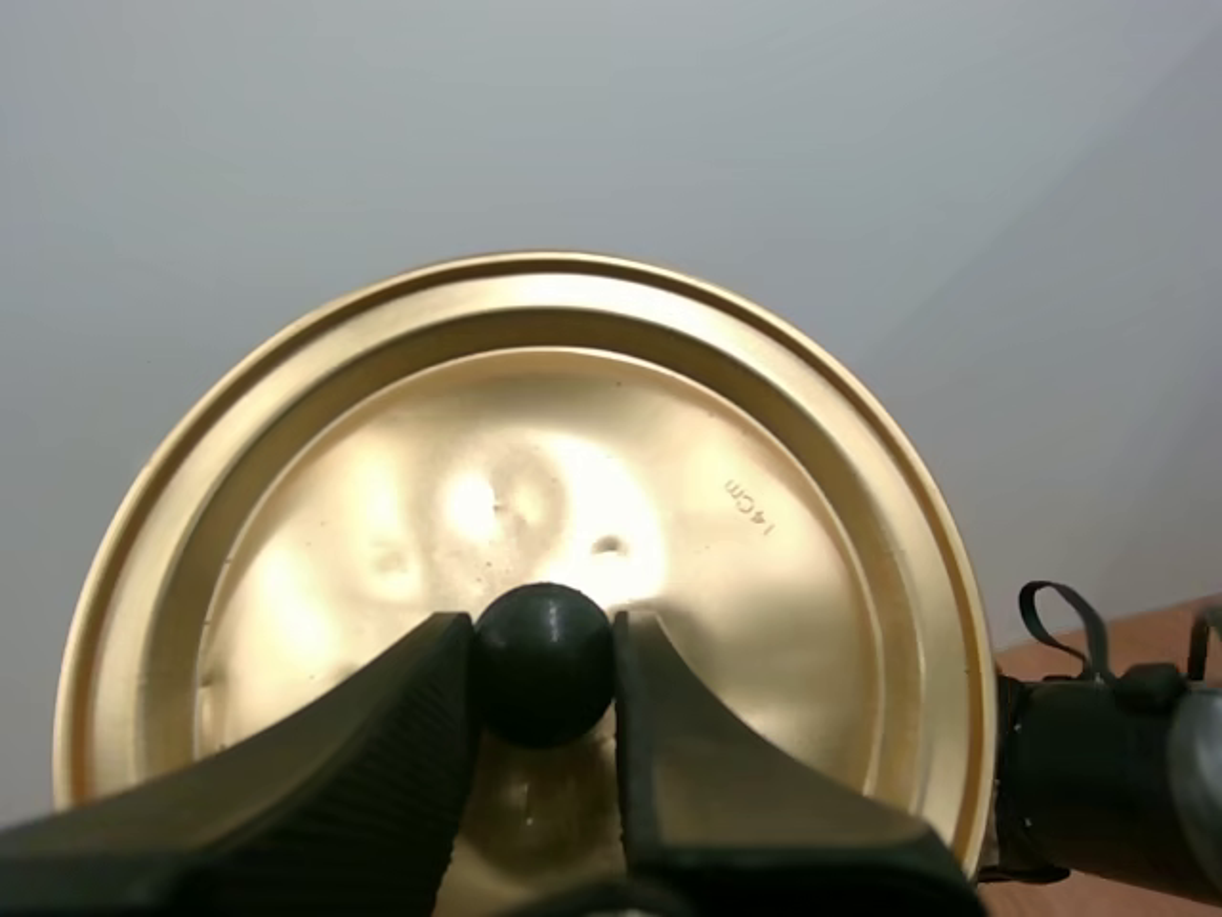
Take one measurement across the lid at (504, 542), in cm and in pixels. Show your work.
Physical size ≈ 16.1 cm
Edges: (117, 515), (970, 576)
Size in pixels = √((970 - 117)² + (576 - 515)²) = 855 px
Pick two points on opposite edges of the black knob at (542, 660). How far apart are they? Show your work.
Physical size ≈ 2.8 cm
Edges: (542, 583), (542, 747)
Size in pixels = 747 - 583 = 164 px
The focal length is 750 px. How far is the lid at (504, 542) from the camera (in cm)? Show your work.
Depth = focal length · physical size / size in pixels = 750 · 16.1 / 855 = 14.1 cm
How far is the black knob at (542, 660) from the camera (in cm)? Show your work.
Depth = focal length · physical size / size in pixels = 750 · 2.8 / 164 = 12.8 cm
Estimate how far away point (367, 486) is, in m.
0.15
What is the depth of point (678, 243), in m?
0.43
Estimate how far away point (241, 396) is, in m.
0.15
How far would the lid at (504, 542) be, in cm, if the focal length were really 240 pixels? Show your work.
Depth = focal length · physical size / size in pixels = 240 · 16.1 / 855 = 4.5 cm
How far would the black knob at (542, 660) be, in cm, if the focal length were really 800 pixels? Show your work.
Depth = focal length · physical size / size in pixels = 800 · 2.8 / 164 = 13.7 cm
